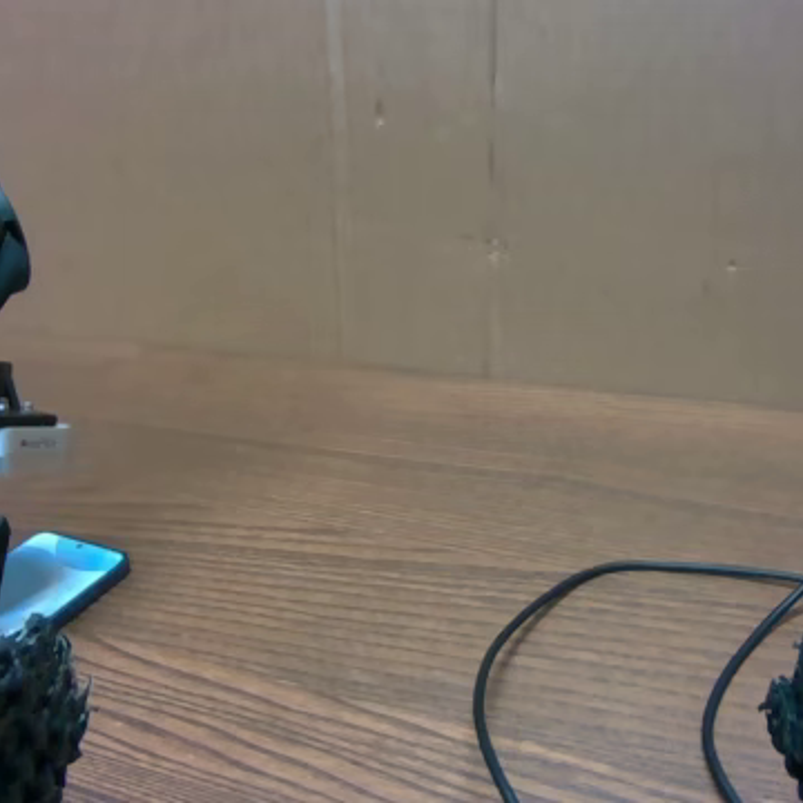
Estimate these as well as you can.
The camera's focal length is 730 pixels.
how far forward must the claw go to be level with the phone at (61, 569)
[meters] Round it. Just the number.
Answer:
0.25
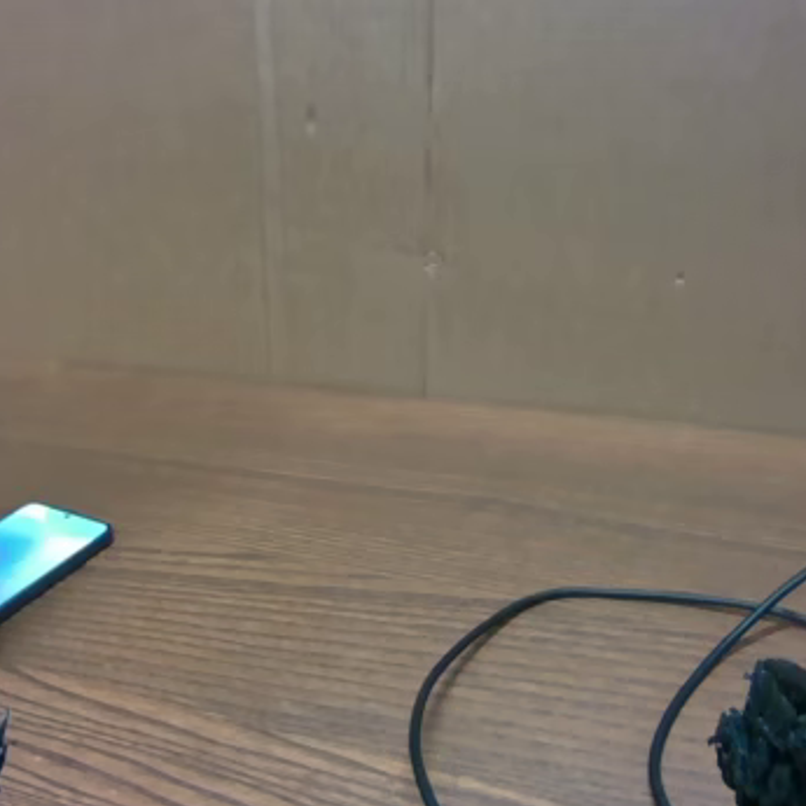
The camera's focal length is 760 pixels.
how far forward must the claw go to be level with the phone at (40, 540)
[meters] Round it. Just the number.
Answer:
0.31
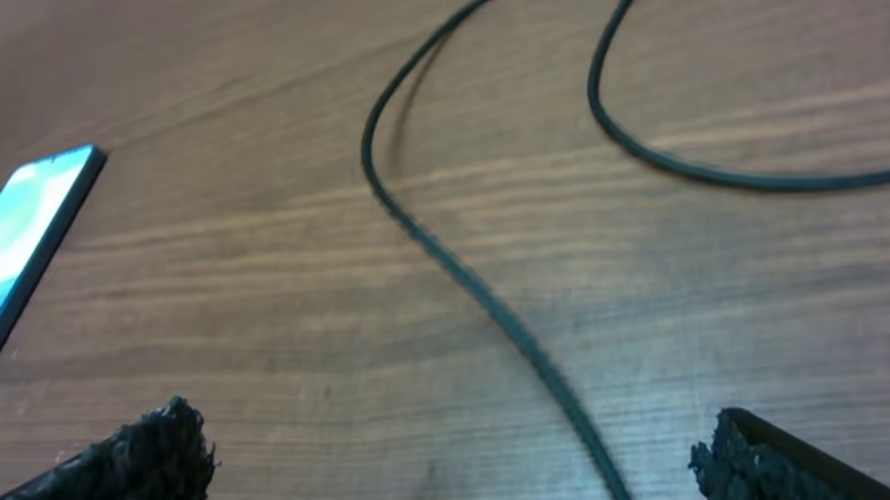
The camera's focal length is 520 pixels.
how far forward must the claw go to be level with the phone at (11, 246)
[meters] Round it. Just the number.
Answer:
0.19
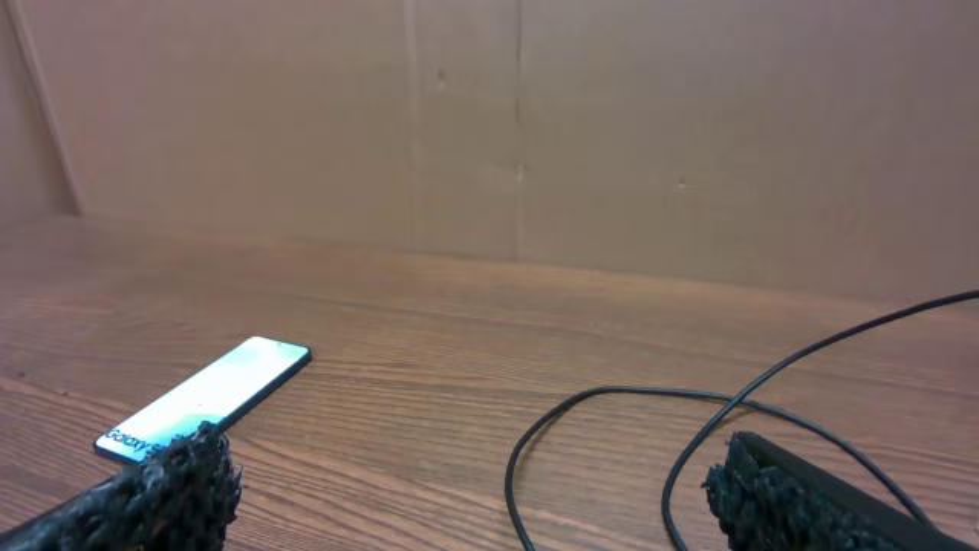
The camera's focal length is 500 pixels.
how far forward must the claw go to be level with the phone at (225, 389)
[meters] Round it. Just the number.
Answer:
0.26
